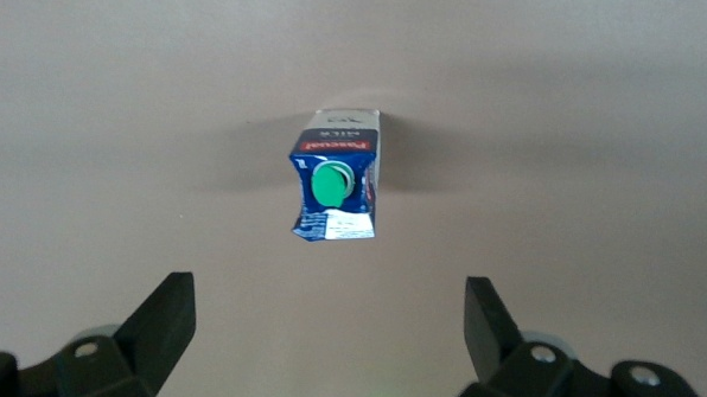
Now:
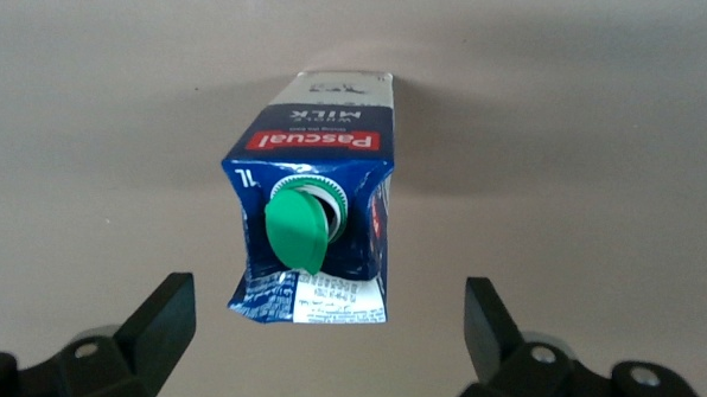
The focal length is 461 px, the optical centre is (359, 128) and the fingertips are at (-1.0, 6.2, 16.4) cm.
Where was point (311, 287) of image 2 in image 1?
[335, 220]
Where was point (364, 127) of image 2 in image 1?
[361, 139]
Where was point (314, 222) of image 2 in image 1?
[338, 182]
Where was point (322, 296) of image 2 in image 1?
[341, 224]
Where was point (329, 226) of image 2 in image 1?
[344, 186]
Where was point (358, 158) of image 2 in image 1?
[359, 152]
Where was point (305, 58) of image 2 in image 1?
[321, 102]
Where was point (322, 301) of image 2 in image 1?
[341, 227]
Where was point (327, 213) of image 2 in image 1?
[344, 179]
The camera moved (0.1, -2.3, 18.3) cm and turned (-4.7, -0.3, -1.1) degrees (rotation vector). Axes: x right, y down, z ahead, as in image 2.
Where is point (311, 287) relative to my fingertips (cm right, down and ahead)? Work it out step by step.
Same point in image 1: (335, 220)
Lens distortion: small
Corrected for the turn = (335, 220) rotated by (4.7, 0.3, 1.1) degrees = (336, 181)
Shift in y = 181 - 287 = -106 px
Pixels from centre = 181 - 128 = 53 px
Depth = (focal length * move down - pixels from centre * move ahead) / shift = (461 * (-2.3) - 53 * 18.3) / (-106) = (-1060.3 - 969.9) / (-106) = -2030.2 / (-106) = 19.2 cm
Right of the camera = (x - centre x) * depth / focal length = (311 - 359) * 19.2 / 461 = -2.0 cm
Down from the camera = (y - centre y) * depth / focal length = (287 - 128) * 19.2 / 461 = 6.6 cm
Offset = (right, down, depth) - fingertips = (-2.0, 6.6, 19.2) - (-1.0, 6.2, 16.4) = (-1.0, 0.4, 2.8) cm
Between the fingers? no
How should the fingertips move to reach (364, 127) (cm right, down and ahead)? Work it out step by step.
Same point in image 1: (361, 139)
Lens distortion: small
Corrected for the turn = (361, 139) rotated by (4.7, 0.3, 1.1) degrees = (364, 101)
Shift in y = 101 - 127 = -26 px
Pixels from centre = 101 - 128 = -27 px
Depth = (focal length * move down - pixels from centre * move ahead) / shift = (461 * (-2.3) - (-27) * 18.3) / (-26) = (-1060.3 - (-494.1)) / (-26) = -566.2 / (-26) = 21.8 cm
Right of the camera = (x - centre x) * depth / focal length = (364 - 359) * 21.8 / 461 = 0.2 cm
Down from the camera = (y - centre y) * depth / focal length = (127 - 128) * 21.8 / 461 = 0.0 cm
Offset = (right, down, depth) - fingertips = (0.2, 0.0, 21.8) - (-1.0, 6.2, 16.4) = (1.2, -6.2, 5.4) cm
Between the fingers? no
